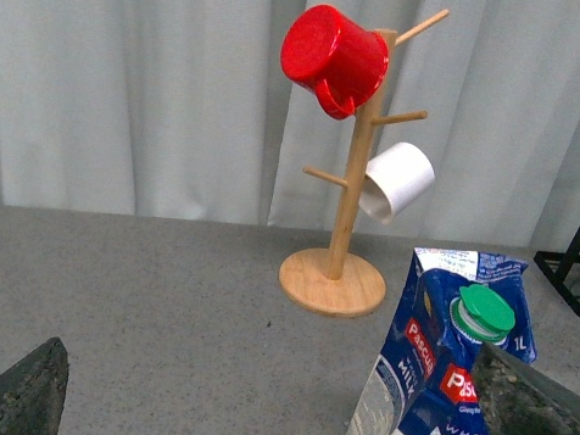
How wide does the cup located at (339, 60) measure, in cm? 9.3
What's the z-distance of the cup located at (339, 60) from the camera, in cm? 39.9
